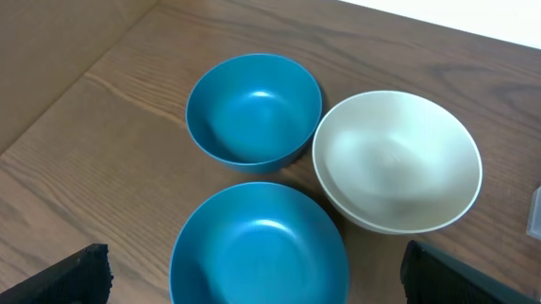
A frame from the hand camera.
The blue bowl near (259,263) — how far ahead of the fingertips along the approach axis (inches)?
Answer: 7.1 in along the approach axis.
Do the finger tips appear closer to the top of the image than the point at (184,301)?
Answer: Yes.
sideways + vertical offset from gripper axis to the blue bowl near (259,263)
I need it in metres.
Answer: It's 0.010 m to the right and 0.191 m down.
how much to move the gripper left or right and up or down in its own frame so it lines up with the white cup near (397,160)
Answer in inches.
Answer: The alignment correction needed for the white cup near (397,160) in the tool frame is 7.3 in to the right and 4.3 in down.
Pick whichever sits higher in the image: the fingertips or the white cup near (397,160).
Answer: In the image, the white cup near (397,160) appears higher than the fingertips.
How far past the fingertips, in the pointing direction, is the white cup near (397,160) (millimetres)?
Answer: Still 270 mm.
